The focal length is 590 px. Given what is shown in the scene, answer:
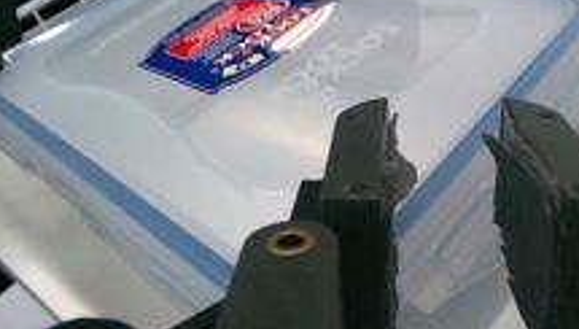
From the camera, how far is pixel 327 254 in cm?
6.6

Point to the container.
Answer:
[270,76]

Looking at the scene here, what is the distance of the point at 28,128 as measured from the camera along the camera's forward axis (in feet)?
0.673

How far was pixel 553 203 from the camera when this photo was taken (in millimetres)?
72

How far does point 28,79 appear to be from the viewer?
9.12 inches

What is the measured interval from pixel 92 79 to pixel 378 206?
6.80 inches

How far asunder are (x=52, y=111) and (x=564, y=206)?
182 millimetres

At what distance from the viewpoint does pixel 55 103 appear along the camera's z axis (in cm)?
21.5

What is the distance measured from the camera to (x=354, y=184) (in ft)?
0.251

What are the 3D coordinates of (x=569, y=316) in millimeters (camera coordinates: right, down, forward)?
(36, 20, 73)

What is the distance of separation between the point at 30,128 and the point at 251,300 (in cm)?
16.7

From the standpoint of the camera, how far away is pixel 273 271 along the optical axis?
0.064 meters

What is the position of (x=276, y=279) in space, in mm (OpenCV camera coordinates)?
(-1, 12, 63)

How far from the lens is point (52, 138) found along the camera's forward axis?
198 mm

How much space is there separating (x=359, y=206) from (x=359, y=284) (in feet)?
0.036
